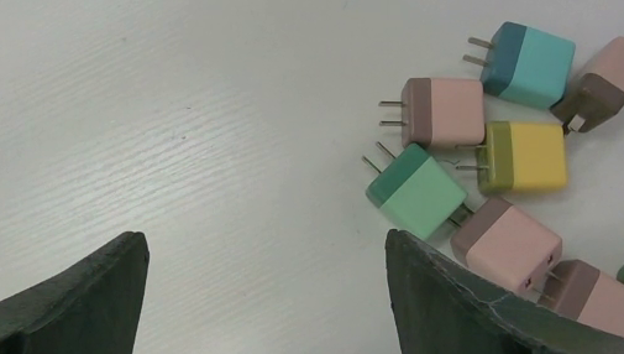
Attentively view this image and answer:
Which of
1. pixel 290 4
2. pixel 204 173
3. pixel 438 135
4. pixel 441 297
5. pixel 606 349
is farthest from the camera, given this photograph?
pixel 290 4

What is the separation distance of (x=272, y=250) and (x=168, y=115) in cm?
11.4

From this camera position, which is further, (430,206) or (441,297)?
(430,206)

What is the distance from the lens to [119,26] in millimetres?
367

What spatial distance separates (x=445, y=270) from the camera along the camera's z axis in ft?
0.368

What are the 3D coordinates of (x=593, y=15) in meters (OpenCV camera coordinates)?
(0.186, -0.107, 0.369)

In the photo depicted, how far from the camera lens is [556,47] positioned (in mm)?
335

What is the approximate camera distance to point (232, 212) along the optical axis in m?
0.339

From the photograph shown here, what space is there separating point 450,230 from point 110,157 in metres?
0.224

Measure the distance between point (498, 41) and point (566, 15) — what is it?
65 mm

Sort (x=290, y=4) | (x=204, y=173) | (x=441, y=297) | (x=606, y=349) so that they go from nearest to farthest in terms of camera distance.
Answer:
(x=606, y=349) → (x=441, y=297) → (x=204, y=173) → (x=290, y=4)

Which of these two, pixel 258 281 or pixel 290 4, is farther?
pixel 290 4

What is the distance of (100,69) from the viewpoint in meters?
0.360

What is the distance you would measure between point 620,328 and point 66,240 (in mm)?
329

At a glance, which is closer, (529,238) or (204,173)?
(529,238)

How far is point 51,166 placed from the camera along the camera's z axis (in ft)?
1.133

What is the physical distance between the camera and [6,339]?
0.236 ft

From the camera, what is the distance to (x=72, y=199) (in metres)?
0.340

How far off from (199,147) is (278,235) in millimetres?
78

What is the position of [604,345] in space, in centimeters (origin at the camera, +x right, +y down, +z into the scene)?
(3.9, 2.3, 7.4)

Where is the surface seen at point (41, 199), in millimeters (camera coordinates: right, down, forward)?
(-180, 15, 340)

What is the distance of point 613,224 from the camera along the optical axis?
1.114 ft

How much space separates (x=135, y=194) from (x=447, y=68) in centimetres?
22.2
